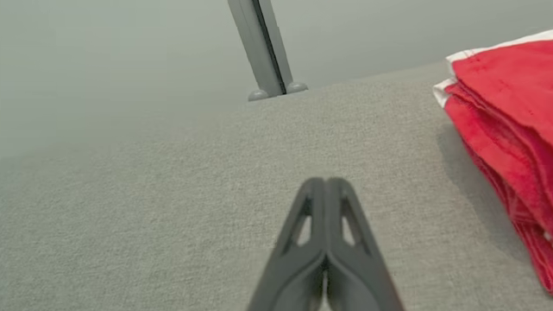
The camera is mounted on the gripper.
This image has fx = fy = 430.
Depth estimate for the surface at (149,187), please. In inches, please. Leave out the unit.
14.1
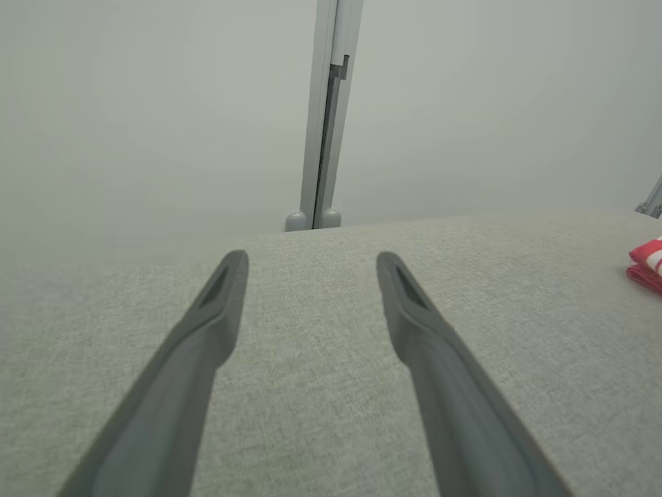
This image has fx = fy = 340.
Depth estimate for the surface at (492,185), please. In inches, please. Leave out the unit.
29.4
